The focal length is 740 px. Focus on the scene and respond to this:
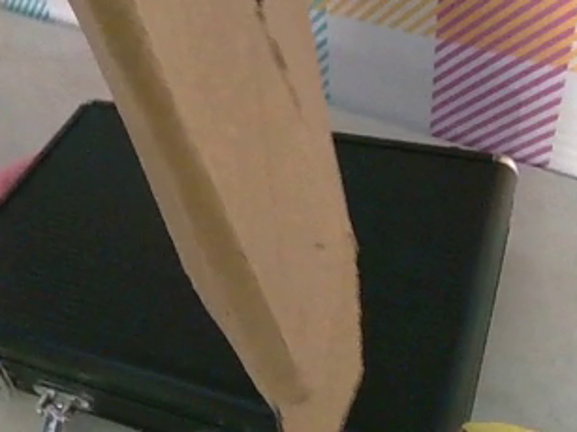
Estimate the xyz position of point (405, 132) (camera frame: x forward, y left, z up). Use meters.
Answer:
(0.565, -0.086, 0.063)

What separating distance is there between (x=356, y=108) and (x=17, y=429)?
34.4 centimetres

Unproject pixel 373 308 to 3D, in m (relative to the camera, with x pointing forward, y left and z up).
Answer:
(0.362, -0.040, -0.044)

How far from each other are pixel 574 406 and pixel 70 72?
504 mm

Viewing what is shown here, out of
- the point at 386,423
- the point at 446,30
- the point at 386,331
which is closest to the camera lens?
the point at 386,423

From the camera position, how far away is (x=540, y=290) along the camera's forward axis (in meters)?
0.45

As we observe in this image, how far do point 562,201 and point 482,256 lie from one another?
0.468 ft

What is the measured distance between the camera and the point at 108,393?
363 mm

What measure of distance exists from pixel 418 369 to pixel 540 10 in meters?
0.24

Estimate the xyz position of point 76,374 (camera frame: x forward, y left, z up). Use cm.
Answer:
(36.3, 10.6, -7.9)

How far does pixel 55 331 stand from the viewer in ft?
1.21

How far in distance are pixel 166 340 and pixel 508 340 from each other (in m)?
0.19

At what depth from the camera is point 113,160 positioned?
46.1 cm

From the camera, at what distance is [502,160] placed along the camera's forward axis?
0.43 meters

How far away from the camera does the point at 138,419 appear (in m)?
0.37

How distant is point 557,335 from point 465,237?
84 millimetres

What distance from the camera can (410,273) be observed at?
37.6cm

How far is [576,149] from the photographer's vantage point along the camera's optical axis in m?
0.50

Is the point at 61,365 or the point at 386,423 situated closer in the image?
the point at 386,423

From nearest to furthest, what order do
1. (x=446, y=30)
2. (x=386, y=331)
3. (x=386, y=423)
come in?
(x=386, y=423)
(x=386, y=331)
(x=446, y=30)

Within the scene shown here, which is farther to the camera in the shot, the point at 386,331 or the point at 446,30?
the point at 446,30

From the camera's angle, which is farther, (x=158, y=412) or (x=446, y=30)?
(x=446, y=30)

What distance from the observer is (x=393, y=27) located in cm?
52.2
